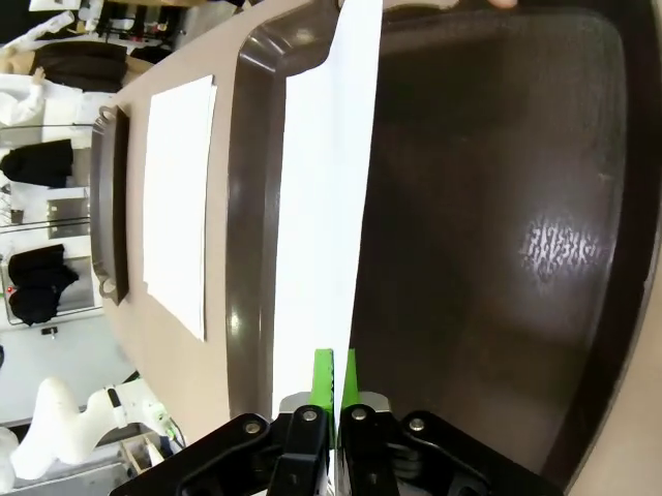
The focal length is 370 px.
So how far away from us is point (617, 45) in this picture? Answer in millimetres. 111 mm
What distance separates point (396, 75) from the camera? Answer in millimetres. 197 mm
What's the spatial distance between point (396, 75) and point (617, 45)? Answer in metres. 0.126 m
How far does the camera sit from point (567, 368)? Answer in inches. 5.9 in
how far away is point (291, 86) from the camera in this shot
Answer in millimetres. 259 mm
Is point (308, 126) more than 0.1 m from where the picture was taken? yes
